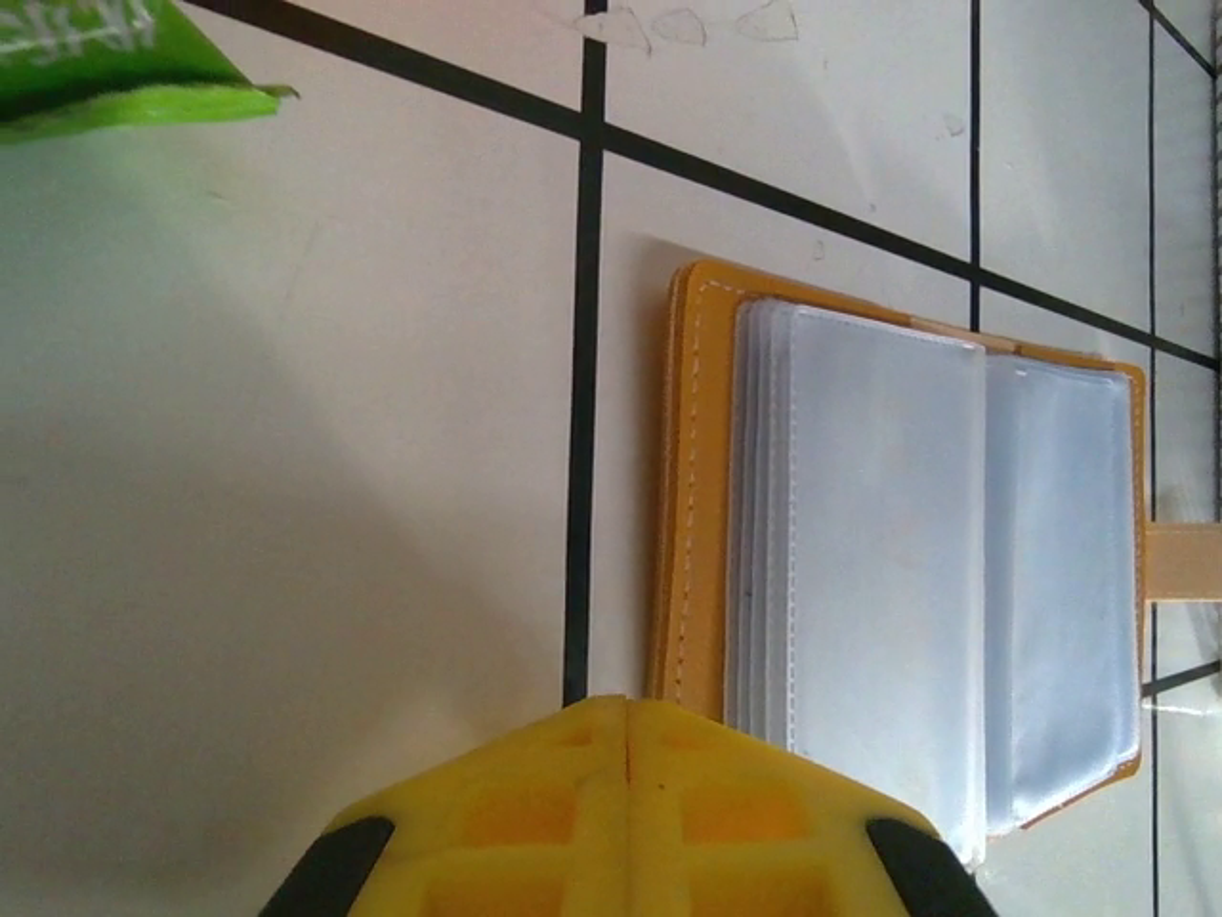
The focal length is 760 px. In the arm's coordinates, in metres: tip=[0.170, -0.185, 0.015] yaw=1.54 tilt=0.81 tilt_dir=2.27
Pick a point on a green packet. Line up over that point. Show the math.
Green packet: pixel (86, 65)
Going straight down, the gripper lands at: (582, 723)
Offset right in the image: about -0.057 m
Offset up in the image: about 0.062 m
Image right, in the arm's axes = (cos(yaw), sin(yaw)) = (cos(1.54), sin(1.54)) = (0.031, 1.000)
Image up, in the arm's axes = (-sin(yaw), cos(yaw)) = (-1.000, 0.031)
Move = offset right * image right + offset up * image up = -0.057 * (0.031, 1.000) + 0.062 * (-1.000, 0.031) = (-0.064, -0.055) m
Goal = tip + move = (0.170, -0.185) + (-0.064, -0.055) = (0.106, -0.240) m
Distance to move = sqrt((-0.064)^2 + (-0.055)^2) = 0.084 m
Lined up before the move (within 0.02 m)? 0.084 >= 0.02, so no
